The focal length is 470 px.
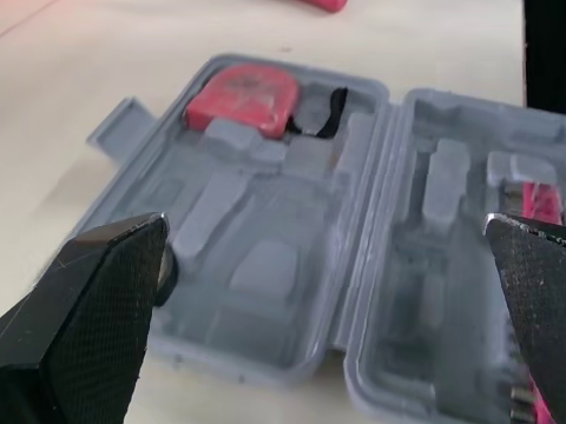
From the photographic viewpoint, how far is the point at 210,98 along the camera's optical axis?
10.86 inches

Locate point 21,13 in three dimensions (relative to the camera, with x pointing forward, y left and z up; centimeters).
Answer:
(37.7, 21.9, 16.6)

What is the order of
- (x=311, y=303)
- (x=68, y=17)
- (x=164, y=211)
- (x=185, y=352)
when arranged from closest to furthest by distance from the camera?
(x=185, y=352) → (x=311, y=303) → (x=164, y=211) → (x=68, y=17)

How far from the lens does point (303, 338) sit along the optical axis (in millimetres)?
186

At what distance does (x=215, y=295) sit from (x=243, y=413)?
0.166ft

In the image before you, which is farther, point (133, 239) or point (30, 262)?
point (30, 262)

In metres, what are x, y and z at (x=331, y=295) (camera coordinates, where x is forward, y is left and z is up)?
(0.191, -0.020, -0.034)

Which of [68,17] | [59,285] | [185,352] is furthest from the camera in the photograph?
[68,17]

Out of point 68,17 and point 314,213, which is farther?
point 68,17

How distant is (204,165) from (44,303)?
192 millimetres

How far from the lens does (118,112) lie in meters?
0.241

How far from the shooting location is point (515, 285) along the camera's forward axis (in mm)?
91

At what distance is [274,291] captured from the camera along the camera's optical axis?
0.204 meters

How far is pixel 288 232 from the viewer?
0.226m

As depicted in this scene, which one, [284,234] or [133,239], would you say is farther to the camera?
[284,234]

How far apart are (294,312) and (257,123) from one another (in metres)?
0.116

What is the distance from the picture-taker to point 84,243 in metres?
0.077

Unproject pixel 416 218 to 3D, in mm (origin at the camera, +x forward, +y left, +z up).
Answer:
(229, -66, -3)

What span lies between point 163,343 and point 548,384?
0.132 metres

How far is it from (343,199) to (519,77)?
19.2 centimetres

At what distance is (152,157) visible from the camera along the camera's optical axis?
246mm

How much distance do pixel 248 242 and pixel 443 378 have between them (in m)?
0.102

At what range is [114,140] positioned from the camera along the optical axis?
23.8cm
